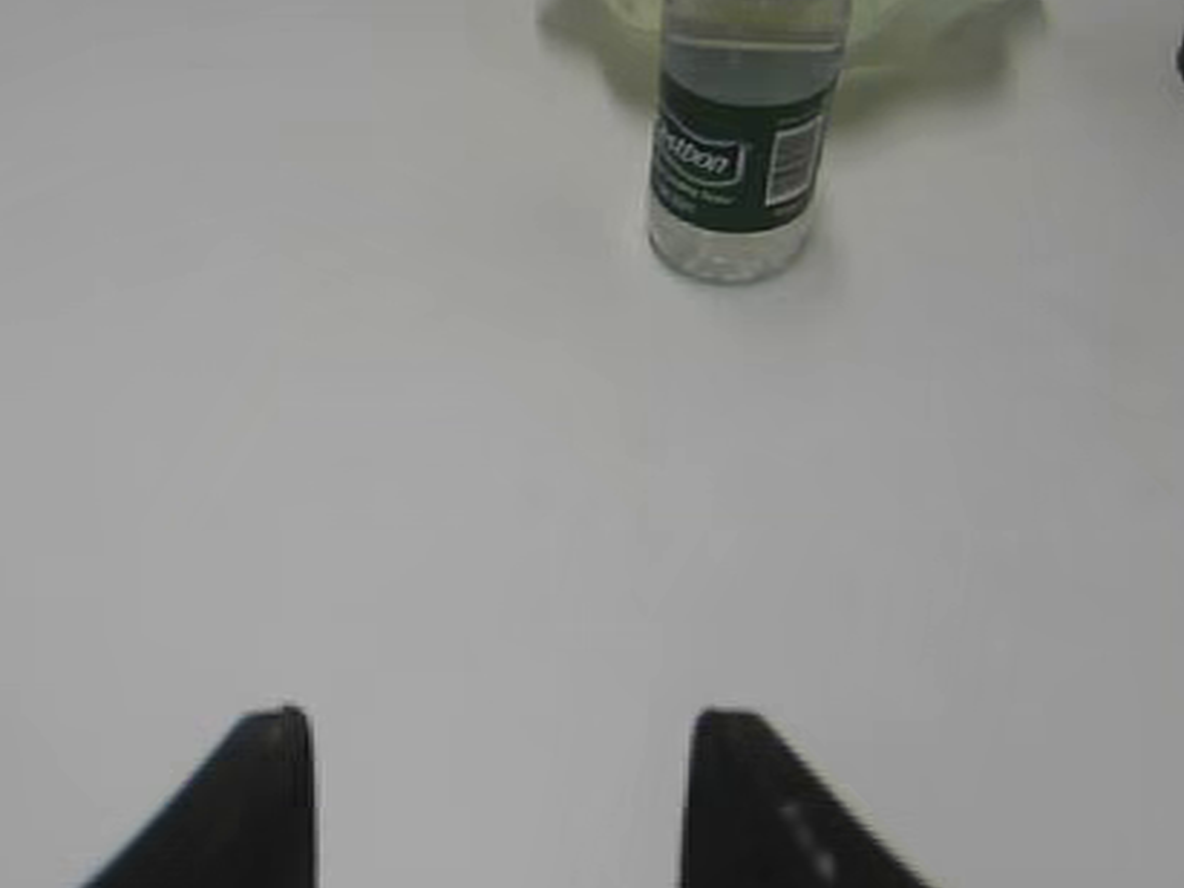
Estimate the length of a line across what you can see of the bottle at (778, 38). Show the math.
Actual span ≈ 5.7 cm
Opposite edges: (662, 28), (845, 44)
Span in the image = sqrt((845 - 662)^2 + (44 - 28)^2) = 184 px
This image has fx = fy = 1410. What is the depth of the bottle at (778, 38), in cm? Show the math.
Distance from the camera = focal length * actual span / span in the image = 1410 * 5.7 / 184 = 43.7 cm
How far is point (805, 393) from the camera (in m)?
0.468
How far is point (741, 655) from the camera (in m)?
0.400
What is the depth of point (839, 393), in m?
0.468
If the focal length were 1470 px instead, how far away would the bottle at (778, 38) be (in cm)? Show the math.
Distance from the camera = focal length * actual span / span in the image = 1470 * 5.7 / 184 = 45.5 cm
